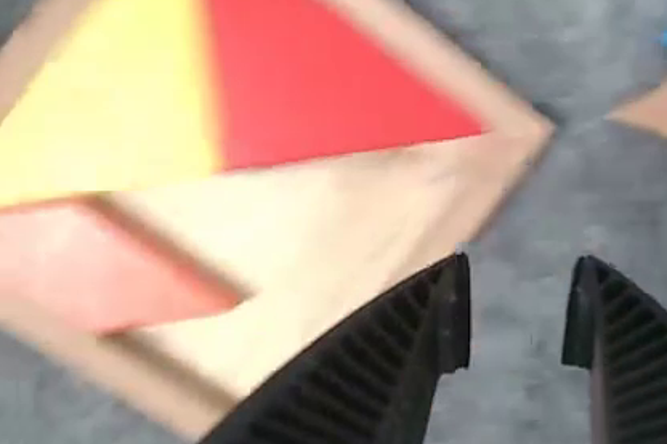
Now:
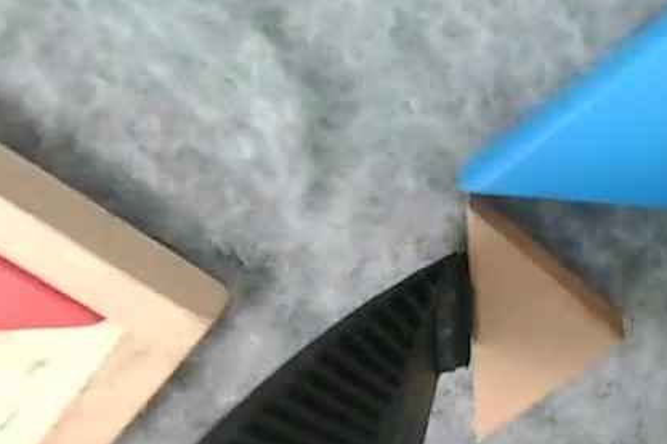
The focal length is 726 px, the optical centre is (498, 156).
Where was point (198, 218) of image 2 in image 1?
[536, 82]
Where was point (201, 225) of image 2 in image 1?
[538, 86]
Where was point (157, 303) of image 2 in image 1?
[530, 117]
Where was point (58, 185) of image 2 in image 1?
[474, 56]
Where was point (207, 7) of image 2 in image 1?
out of view
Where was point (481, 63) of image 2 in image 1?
out of view
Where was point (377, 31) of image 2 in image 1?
out of view
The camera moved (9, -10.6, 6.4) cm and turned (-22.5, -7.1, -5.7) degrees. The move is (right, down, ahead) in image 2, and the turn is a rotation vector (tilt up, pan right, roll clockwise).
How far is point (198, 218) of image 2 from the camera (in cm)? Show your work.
Same point in image 1: (536, 82)
Lens distortion: small
Without the rotation = (536, 82) rotated by (22.5, 7.1, 5.7) degrees = (663, -229)
Disparity in x = 663 − 198 = 465 px
Pixels from centre = 663 − 498 = 165 px
Depth = (focal length × move right − pixels from centre × move ahead) / disparity = (726 × 9 − 165 × 6.4) / 465 = (6534 − 1056) / 465 = 5478 / 465 = 11.8 cm
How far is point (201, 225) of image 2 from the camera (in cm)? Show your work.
Same point in image 1: (538, 86)
Lens distortion: small
Without the rotation = (538, 86) rotated by (22.5, 7.1, 5.7) degrees = (665, -224)
Disparity in x = 665 − 201 = 464 px
Pixels from centre = 665 − 498 = 167 px
Depth = (focal length × move right − pixels from centre × move ahead) / disparity = (726 × 9 − 167 × 6.4) / 464 = (6534 − 1068.8) / 464 = 5465.2 / 464 = 11.8 cm
